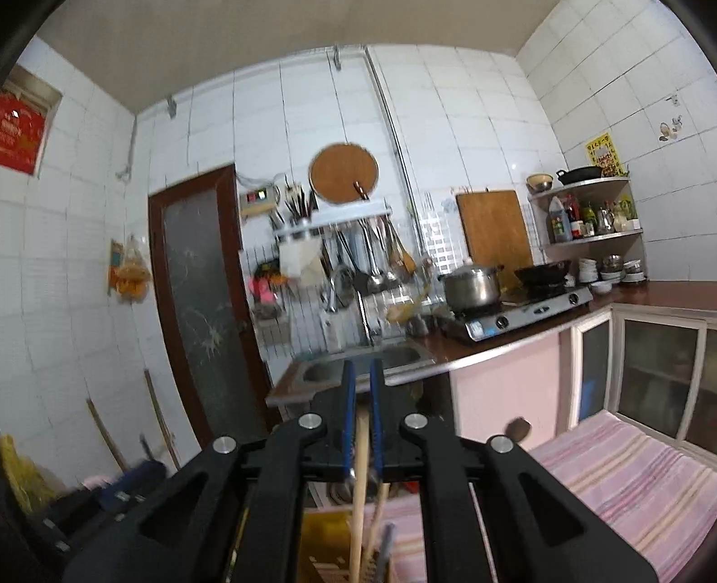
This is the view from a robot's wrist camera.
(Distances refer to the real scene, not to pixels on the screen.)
| point <271, 403> distance from point <275, 422> | 0.7 m. |
| proximity winner point <445, 487> vs point <123, 349> | Point <445, 487>. |
| depth at point <271, 403> | 0.8 m. |
| point <305, 152> to point <445, 487> dist | 1.6 m. |
